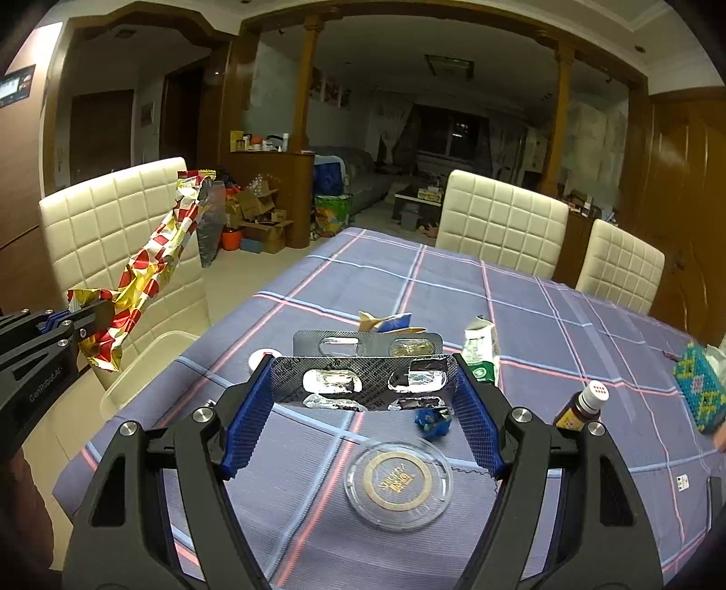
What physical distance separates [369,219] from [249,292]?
218.3 centimetres

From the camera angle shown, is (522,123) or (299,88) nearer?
(299,88)

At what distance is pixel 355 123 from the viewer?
4728mm

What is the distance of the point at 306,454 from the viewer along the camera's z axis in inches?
8.09

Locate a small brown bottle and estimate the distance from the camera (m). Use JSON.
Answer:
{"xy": [583, 406], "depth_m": 0.202}

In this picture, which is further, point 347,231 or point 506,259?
point 506,259

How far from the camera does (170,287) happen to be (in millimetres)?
573

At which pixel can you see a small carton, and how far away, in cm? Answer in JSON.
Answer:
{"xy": [481, 356], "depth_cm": 26.1}

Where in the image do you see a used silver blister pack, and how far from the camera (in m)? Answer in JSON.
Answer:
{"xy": [363, 379], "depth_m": 0.102}

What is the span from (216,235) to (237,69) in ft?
5.579

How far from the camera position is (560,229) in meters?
0.678

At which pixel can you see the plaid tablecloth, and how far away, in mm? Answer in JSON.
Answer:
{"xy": [454, 282], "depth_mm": 527}

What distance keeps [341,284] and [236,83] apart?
2762 millimetres

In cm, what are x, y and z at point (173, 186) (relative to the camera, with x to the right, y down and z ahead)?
(-43.9, -24.2, 50.9)

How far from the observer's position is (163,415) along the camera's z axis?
20.1cm

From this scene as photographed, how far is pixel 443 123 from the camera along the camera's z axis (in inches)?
193.01

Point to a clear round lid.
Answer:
[398,481]

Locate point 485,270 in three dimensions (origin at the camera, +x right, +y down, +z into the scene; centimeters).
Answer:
(28.4, -4.6, 60.3)

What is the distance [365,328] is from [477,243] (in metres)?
0.586

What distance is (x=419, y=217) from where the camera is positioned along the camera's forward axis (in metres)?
3.343

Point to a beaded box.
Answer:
[701,390]

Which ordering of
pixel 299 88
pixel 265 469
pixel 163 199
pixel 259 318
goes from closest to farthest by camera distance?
pixel 265 469
pixel 259 318
pixel 163 199
pixel 299 88

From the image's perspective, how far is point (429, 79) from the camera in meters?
3.757
